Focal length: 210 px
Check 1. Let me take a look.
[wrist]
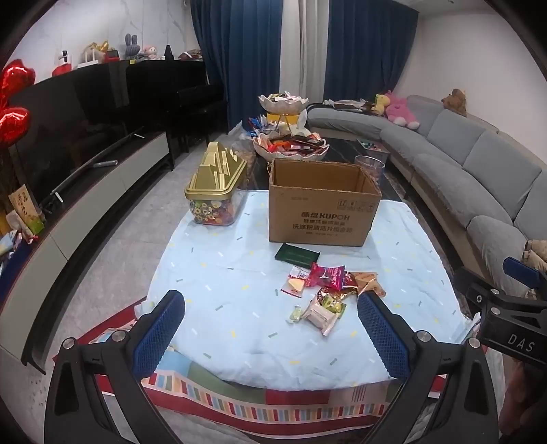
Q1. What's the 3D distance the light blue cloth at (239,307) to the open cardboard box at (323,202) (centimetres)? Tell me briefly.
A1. 26 cm or so.

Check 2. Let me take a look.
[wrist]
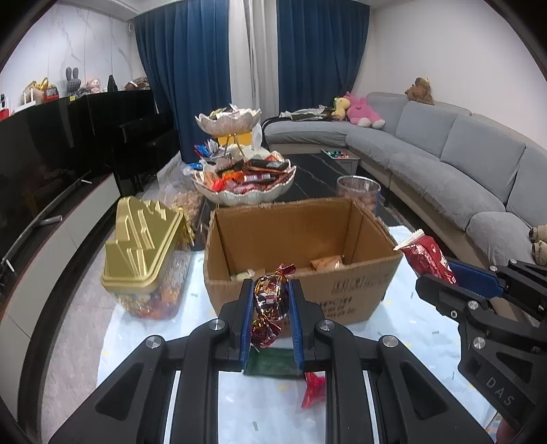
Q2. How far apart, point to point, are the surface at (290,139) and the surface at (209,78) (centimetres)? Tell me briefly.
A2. Around 129 cm, point to point.

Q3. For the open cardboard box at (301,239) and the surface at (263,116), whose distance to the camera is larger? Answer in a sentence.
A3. I'd go with the surface at (263,116).

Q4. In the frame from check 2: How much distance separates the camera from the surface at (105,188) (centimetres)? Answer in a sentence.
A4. Its depth is about 116 cm.

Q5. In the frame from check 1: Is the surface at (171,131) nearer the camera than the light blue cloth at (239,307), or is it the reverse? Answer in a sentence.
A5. That would be the light blue cloth at (239,307).

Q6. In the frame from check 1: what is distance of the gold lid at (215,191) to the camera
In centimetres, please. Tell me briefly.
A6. Close to 48 cm.

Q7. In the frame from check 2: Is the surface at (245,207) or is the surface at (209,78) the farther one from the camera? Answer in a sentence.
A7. I think the surface at (209,78).

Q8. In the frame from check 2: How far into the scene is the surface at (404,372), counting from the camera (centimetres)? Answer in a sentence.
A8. That's 5 cm.

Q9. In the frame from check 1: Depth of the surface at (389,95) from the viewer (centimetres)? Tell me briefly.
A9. About 200 cm.

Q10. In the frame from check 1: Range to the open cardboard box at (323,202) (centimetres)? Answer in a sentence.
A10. Its depth is about 41 cm.

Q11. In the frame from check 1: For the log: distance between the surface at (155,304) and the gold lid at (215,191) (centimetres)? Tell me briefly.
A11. About 29 cm.

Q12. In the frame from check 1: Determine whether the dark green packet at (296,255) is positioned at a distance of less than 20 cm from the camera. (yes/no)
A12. no

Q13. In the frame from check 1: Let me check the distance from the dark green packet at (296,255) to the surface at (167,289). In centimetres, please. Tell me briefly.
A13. Roughly 29 cm in a straight line.

